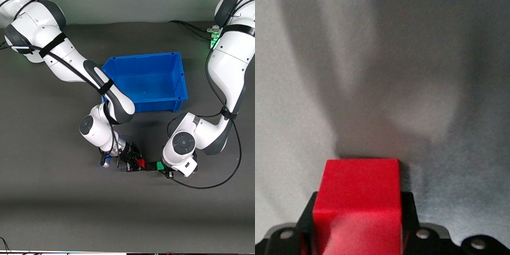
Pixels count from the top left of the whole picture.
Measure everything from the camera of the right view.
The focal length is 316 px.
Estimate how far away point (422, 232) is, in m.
0.118
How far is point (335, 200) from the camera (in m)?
0.129
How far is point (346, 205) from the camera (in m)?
0.125
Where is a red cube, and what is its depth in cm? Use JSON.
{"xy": [358, 220], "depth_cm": 12.4}
